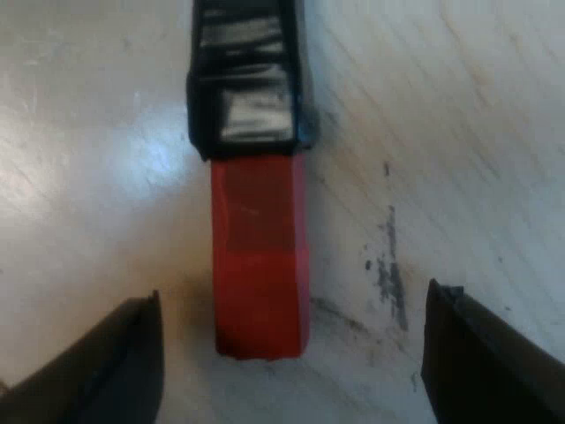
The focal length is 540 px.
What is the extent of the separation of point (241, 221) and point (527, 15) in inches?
3.86

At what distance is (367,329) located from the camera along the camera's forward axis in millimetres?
153

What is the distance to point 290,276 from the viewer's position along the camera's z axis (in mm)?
123

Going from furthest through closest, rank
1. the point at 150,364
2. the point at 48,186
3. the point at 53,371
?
1. the point at 48,186
2. the point at 150,364
3. the point at 53,371

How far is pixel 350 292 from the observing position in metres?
0.151

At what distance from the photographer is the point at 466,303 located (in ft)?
0.348

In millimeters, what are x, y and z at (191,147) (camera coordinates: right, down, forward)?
(-26, -19, 140)

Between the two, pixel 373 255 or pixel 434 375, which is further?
pixel 373 255

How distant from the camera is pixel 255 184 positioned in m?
0.121

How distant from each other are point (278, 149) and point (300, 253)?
2.6cm

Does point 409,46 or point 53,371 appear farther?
point 409,46

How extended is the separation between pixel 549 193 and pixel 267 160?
0.087 meters

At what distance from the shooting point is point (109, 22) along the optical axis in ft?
0.437

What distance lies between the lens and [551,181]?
0.156 meters

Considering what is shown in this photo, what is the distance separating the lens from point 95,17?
0.435 feet

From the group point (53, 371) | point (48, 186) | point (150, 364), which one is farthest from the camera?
point (48, 186)

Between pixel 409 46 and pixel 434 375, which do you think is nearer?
pixel 434 375

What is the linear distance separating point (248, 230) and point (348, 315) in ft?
0.153

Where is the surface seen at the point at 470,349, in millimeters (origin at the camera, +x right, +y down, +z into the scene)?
(32, 22, 95)

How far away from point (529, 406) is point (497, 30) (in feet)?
0.355

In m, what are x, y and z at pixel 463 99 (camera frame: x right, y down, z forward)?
(0.048, -0.034, 0.149)

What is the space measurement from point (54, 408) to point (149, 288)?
7.0 cm

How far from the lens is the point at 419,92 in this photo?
147mm
